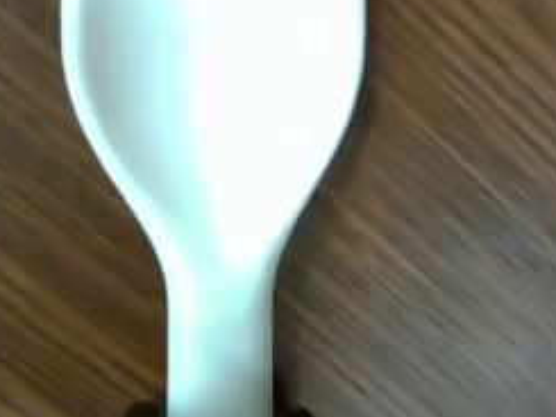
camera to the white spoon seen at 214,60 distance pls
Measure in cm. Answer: approx. 8.1cm
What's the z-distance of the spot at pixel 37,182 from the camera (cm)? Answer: approx. 8.8cm
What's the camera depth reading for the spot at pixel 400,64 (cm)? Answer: approx. 9.1cm
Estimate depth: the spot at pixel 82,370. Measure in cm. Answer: approx. 9.5cm
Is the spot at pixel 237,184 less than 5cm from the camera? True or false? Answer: false
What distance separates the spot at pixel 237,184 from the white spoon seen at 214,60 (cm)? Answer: approx. 1.4cm
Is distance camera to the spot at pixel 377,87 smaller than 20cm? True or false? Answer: true
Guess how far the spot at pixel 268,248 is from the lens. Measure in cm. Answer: approx. 8.7cm
